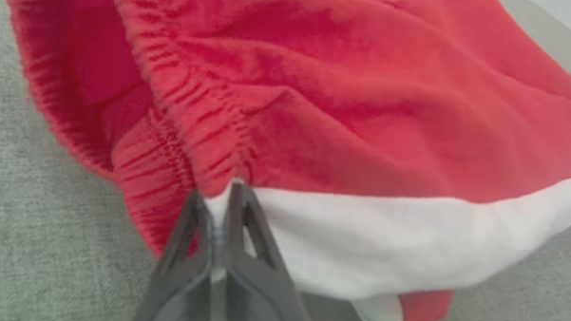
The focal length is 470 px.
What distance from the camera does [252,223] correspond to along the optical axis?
9.3 cm

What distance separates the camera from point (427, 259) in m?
0.124

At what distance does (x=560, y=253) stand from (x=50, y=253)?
0.217 m

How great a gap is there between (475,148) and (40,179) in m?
0.128

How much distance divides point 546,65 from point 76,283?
249mm

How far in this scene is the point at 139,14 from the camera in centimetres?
9.9

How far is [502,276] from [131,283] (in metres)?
0.150

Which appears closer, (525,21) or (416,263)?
(416,263)

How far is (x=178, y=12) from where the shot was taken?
0.351ft

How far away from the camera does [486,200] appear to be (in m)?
0.144

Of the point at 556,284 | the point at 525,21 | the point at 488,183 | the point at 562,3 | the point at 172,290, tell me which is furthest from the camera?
the point at 562,3

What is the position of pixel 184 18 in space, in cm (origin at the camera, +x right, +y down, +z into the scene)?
(-2.4, -3.4, 10.9)

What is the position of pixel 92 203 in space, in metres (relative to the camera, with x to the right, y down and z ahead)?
(-0.057, 0.013, 0.130)

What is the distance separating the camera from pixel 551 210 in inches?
6.44

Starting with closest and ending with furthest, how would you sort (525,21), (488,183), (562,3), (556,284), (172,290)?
(172,290)
(488,183)
(556,284)
(525,21)
(562,3)

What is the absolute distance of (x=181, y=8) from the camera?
10.8cm

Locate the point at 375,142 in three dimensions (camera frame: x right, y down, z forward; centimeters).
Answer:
(2.4, -0.4, 12.8)

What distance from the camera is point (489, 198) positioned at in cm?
14.5

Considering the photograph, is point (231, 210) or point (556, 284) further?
point (556, 284)

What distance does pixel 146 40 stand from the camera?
0.330 ft

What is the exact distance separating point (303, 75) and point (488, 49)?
15.3 centimetres

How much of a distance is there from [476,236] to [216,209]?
0.253 ft
